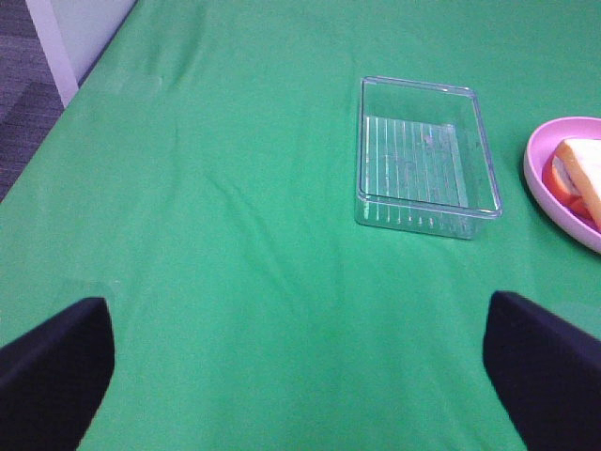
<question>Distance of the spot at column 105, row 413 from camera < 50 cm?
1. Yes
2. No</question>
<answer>1</answer>
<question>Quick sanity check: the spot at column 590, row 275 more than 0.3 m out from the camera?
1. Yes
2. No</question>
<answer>1</answer>
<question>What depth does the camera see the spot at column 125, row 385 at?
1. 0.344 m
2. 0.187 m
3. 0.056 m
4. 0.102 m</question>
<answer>1</answer>
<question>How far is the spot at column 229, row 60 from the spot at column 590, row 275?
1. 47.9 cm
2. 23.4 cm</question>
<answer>1</answer>
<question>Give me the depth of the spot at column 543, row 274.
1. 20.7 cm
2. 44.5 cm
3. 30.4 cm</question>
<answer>2</answer>
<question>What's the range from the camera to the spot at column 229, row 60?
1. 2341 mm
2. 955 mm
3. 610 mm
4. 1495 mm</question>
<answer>3</answer>
